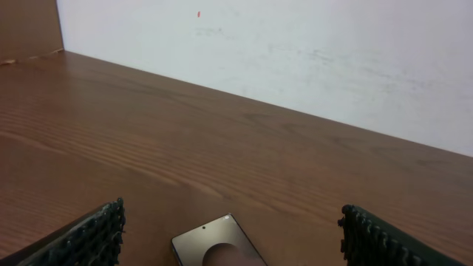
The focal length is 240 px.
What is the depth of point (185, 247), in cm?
24.3
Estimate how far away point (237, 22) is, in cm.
52.7
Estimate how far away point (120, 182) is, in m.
0.30
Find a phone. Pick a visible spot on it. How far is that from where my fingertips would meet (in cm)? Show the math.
Where the fingertips would meet: at (235, 218), depth ≈ 9.5 cm
Phone: at (216, 244), depth ≈ 25.2 cm
Ahead = object depth - fingertip depth = 25.2 - 9.5 = 15.7 cm
Right of the fingertips ≈ -2.2 cm
Down from the fingertips ≈ 8.3 cm
Straight-line distance = √(ahead² + right² + down²) = √(15.7² + (-2.2)² + 8.3²) = 17.9 cm
